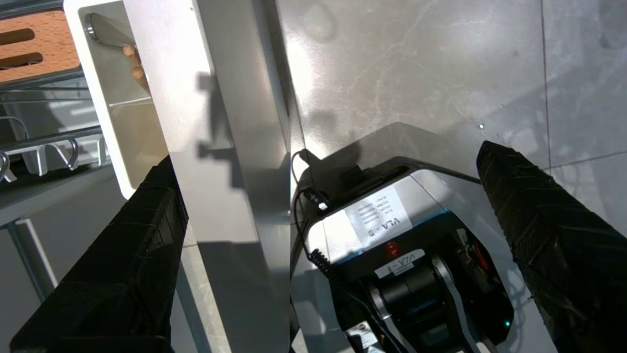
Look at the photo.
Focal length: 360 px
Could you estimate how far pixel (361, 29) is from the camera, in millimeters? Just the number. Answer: 765
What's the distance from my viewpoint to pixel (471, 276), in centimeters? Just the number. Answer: 75.5
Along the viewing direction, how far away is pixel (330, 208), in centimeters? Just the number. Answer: 67.2
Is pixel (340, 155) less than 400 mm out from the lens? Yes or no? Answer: no
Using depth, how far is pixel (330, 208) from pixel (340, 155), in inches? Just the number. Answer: 8.4
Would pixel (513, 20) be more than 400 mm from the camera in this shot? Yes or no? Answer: yes
